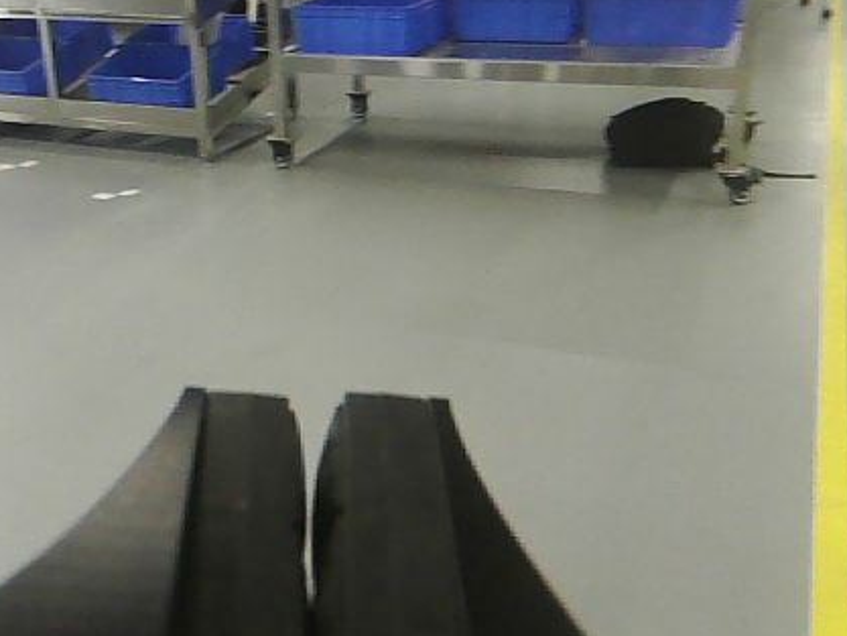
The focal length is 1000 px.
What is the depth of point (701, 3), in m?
2.959
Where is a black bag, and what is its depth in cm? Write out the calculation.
Position in the image: (675, 133)
Endpoints: (665, 100), (665, 167)
Span in the image = 167 - 100 = 67 px
Real span ~ 20.3 cm
Distance = focal length * real span / span in the image = 1000 * 20.3 / 67 = 303.0 cm
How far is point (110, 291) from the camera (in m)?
2.399
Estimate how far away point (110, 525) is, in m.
0.087
